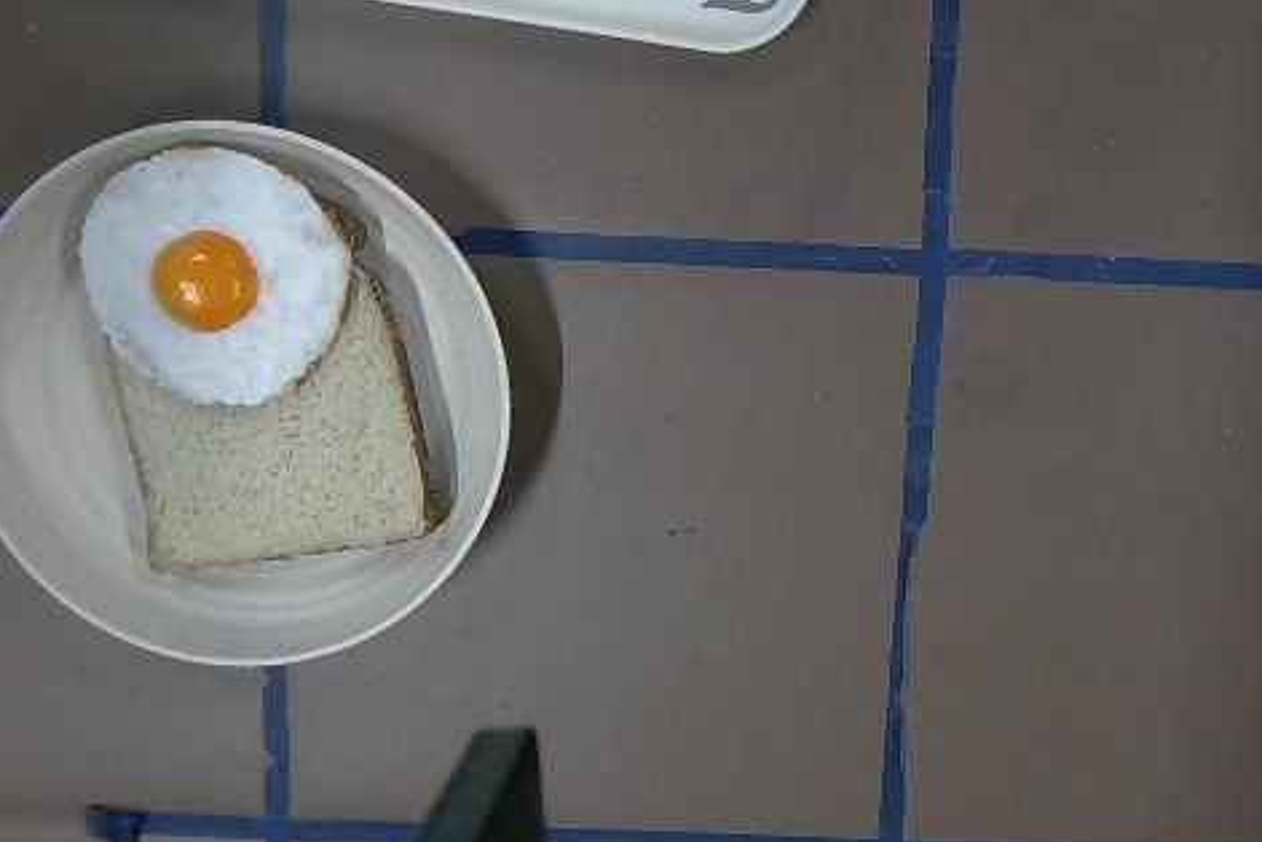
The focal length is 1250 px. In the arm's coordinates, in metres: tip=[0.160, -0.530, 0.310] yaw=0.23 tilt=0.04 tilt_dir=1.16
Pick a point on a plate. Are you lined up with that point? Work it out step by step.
Plate: pixel (41, 489)
Where the gripper would land: (836, 386)
Offset right in the picture: about -0.293 m
Offset up in the picture: about -0.029 m
Picture right, in the arm's axes = (cos(yaw), sin(yaw)) = (cos(0.23), sin(0.23)) = (0.974, 0.228)
Picture up, in the arm's axes = (-sin(yaw), cos(yaw)) = (-0.228, 0.974)
Move = offset right * picture right + offset up * picture up = -0.293 * (0.974, 0.228) + (-0.029) * (-0.228, 0.974) = (-0.279, -0.095) m
Target = tip + move = (0.160, -0.530) + (-0.279, -0.095) = (-0.119, -0.625) m
Length of the move = sqrt((-0.279)^2 + (-0.095)^2) = 0.295 m
Lined up (within 0.02 m)? 0.295 >= 0.02, so no
